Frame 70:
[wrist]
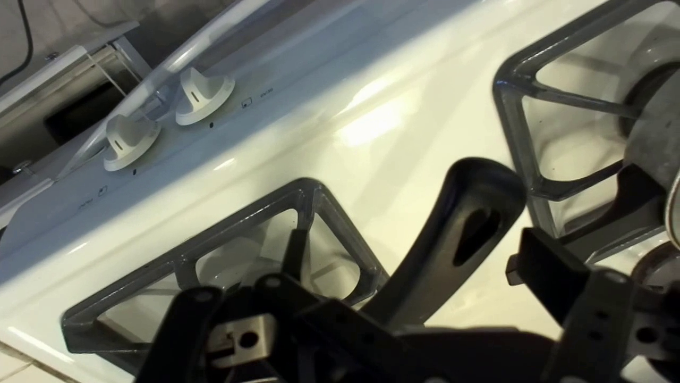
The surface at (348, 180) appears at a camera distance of 301 mm.
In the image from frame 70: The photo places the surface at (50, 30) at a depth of 1017 mm.
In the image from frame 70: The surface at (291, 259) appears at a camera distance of 130 mm.
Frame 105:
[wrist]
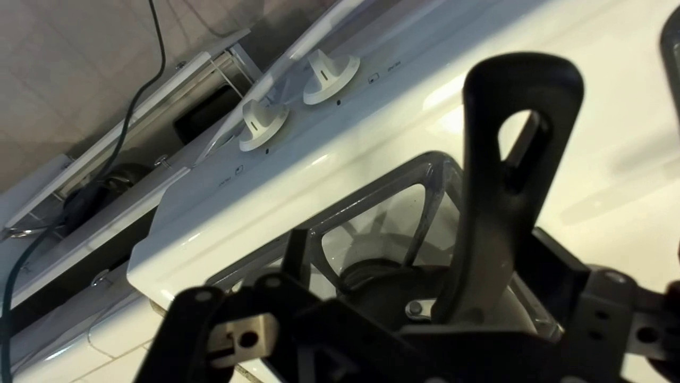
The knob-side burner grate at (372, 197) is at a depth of 301 mm.
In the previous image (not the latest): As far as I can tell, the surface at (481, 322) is 427 mm from the camera.
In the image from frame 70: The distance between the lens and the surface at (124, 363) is 366 mm.
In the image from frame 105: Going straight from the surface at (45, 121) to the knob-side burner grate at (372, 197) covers 1462 mm.
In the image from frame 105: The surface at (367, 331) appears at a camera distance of 87 mm.
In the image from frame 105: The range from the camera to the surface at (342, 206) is 307 mm.
